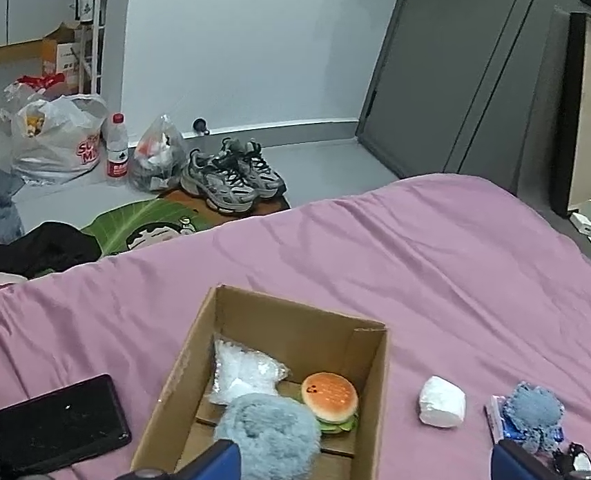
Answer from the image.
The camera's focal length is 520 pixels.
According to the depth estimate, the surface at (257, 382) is 422 millimetres from the camera.
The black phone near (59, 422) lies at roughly 399 millimetres from the camera.
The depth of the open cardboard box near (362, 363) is 440 millimetres.
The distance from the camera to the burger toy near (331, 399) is 419 millimetres.
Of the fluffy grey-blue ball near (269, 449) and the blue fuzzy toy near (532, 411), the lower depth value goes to the fluffy grey-blue ball.
